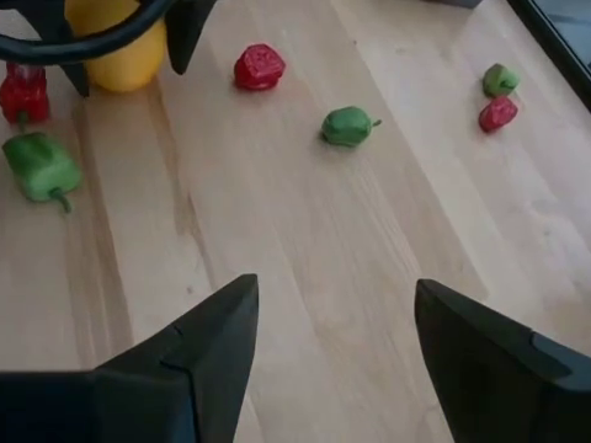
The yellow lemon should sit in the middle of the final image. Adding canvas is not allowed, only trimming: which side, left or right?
right
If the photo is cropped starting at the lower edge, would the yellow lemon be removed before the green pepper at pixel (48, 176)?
no
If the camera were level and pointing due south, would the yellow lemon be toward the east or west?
east
